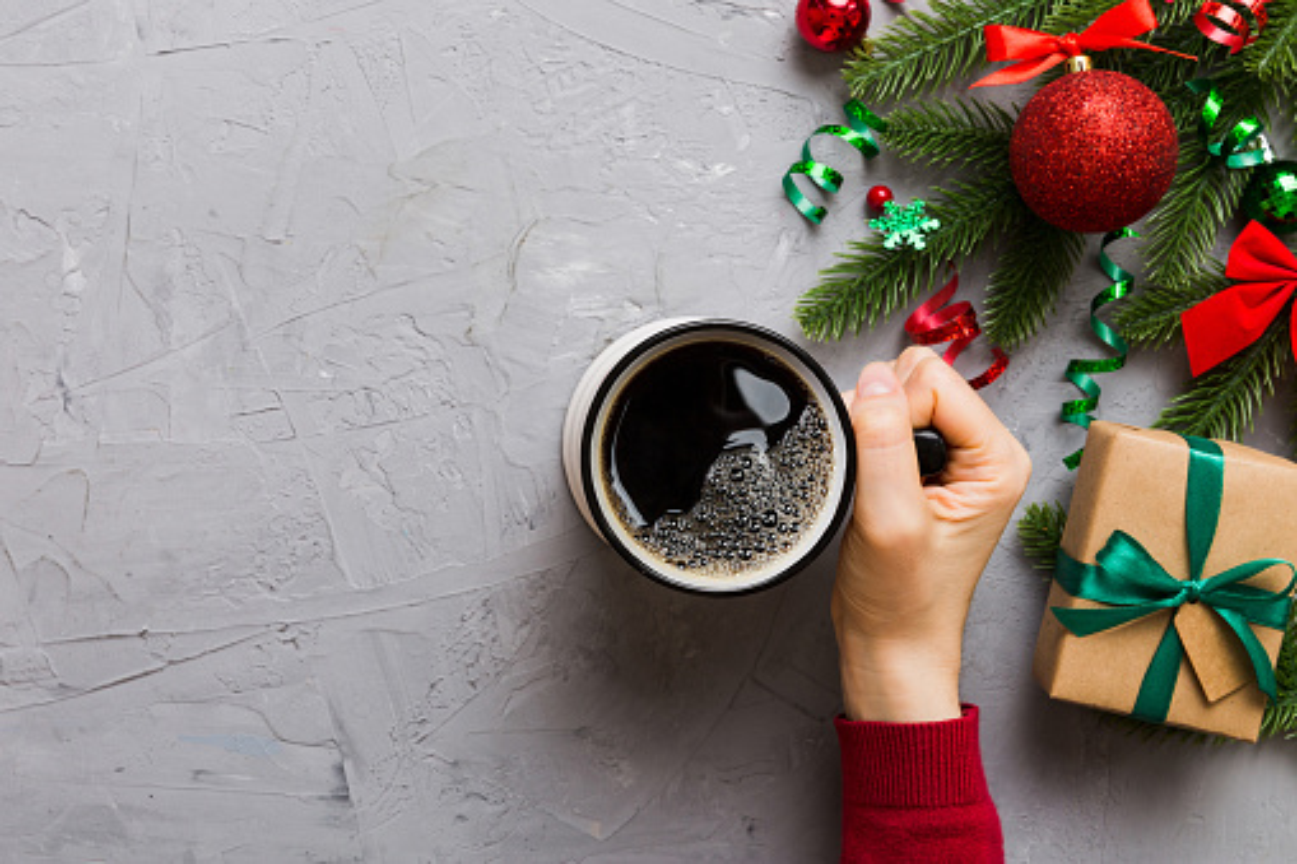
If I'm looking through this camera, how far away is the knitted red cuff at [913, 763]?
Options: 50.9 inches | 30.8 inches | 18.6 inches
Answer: 18.6 inches
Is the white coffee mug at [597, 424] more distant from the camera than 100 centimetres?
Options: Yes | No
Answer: No
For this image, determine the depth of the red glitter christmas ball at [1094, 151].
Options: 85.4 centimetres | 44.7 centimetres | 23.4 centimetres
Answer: 44.7 centimetres
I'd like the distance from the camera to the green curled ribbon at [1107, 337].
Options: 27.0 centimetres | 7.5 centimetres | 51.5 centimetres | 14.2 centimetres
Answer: 51.5 centimetres
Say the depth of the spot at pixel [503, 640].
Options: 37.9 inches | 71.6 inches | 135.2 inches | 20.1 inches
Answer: 20.1 inches
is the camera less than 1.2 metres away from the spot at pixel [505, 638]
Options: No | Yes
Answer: Yes
